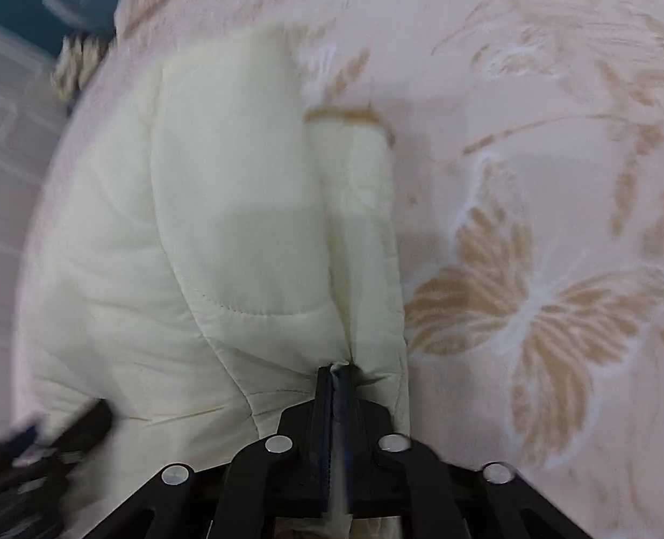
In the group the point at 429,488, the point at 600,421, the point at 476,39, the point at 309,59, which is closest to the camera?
the point at 429,488

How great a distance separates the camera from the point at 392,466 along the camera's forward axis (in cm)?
6.7

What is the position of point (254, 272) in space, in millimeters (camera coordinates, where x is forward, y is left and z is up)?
(120, 28, -1)

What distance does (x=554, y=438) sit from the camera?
0.097 meters

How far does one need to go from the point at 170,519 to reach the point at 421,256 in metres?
0.138

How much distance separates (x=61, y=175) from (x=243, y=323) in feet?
2.649

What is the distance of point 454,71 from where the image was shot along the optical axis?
6.81 inches

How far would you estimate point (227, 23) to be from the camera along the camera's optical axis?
370 mm

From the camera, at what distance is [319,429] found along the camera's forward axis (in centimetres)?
8.2

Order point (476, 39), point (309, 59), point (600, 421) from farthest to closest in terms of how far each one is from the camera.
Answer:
point (309, 59) > point (476, 39) > point (600, 421)

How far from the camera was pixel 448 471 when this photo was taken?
0.062m

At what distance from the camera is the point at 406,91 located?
0.184 metres

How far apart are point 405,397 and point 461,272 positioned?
0.059m

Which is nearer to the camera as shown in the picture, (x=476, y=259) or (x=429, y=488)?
(x=429, y=488)

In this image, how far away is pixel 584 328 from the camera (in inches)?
4.13

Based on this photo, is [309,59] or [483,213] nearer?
[483,213]

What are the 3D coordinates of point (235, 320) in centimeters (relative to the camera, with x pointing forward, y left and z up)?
(11.9, 3.6, -1.8)

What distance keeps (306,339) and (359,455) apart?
55mm

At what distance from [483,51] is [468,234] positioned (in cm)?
13.7

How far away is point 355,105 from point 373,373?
16.5 cm

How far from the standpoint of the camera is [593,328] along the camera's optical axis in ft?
0.338

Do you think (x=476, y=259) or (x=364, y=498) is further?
(x=476, y=259)

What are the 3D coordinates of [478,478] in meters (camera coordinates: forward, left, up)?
(0.060, -0.034, -0.047)
